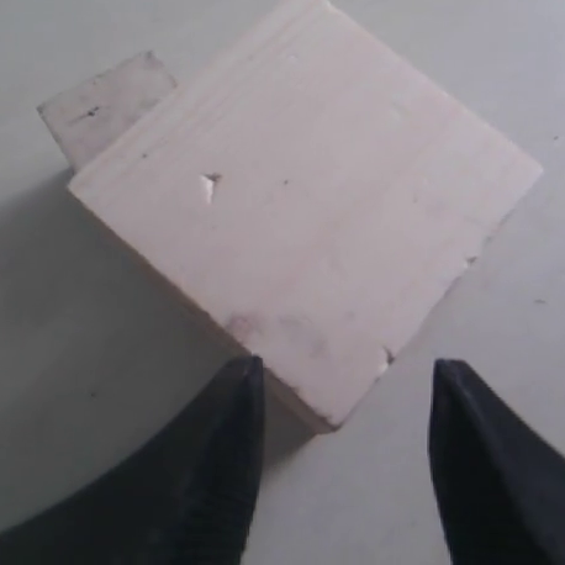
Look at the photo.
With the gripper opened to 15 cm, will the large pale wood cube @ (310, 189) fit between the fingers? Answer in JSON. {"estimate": true}
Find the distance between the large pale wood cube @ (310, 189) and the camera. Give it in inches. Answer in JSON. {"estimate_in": 5.6}
